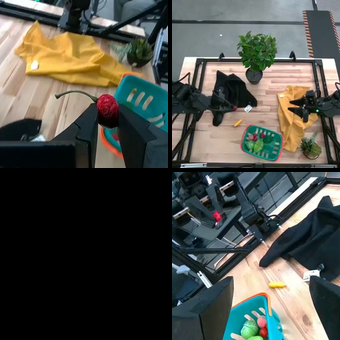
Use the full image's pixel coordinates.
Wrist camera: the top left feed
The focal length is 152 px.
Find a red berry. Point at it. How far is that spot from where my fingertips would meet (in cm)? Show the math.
Where the fingertips would meet: at (109, 111), depth: about 11.0 cm
Red berry: at (107, 105), depth: about 9.9 cm
Ahead = object depth - fingertip depth = 9.9 - 11.0 = -1.1 cm
Right of the fingertips: about -0.2 cm
Down from the fingertips: about -0.6 cm
Total distance = sqrt(ahead^2 + right^2 + down^2) = sqrt((-1.1)^2 + (-0.2)^2 + (-0.6)^2) = 1.3 cm
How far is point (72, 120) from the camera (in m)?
0.42
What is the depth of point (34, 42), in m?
0.53
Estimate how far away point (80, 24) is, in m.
0.67
